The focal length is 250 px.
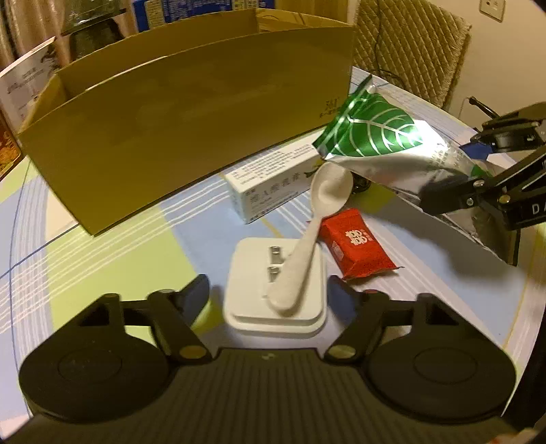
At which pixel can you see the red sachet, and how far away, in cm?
(355, 246), 16.5 cm

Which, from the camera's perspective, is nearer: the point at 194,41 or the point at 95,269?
the point at 95,269

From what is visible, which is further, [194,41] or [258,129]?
[194,41]

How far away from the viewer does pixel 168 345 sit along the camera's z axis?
6.2 cm

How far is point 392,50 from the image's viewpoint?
66.6 cm

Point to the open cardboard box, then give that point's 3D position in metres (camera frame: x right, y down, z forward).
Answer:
(191, 136), at (-0.066, -0.070, 0.207)

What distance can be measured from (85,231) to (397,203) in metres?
0.312

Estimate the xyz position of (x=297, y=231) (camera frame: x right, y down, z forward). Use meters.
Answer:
(0.024, 0.012, 0.206)

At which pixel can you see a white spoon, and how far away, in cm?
(307,239), 15.9 cm

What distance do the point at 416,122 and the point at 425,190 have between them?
0.046m

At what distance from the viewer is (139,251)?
0.199 meters

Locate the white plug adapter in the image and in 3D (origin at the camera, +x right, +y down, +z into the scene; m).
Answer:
(248, 283), at (-0.012, 0.039, 0.148)

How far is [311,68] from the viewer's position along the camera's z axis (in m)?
0.224

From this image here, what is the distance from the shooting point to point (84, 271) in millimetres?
186

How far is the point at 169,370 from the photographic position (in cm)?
5.2

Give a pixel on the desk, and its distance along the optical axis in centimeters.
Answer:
(112, 253), 19.8 centimeters

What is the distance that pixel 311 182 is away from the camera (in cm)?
22.8

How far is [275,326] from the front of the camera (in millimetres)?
140

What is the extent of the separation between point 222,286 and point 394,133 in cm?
16.0

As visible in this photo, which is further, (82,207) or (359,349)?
(82,207)

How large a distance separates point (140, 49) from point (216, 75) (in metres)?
0.213

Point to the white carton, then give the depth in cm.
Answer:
(270, 183), 19.8 cm

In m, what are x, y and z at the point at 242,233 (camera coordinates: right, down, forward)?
(-0.020, 0.014, 0.207)
